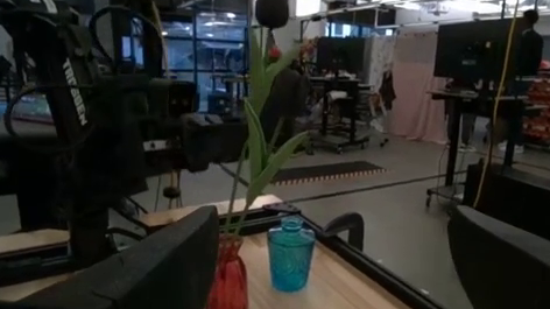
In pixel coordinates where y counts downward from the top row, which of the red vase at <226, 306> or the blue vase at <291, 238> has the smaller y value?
The blue vase

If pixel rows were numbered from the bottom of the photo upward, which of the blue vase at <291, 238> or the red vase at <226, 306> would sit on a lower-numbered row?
The red vase

